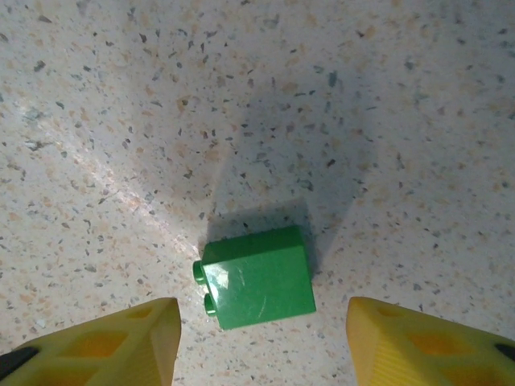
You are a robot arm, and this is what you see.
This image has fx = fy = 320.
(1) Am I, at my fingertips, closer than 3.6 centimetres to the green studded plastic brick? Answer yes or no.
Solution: yes
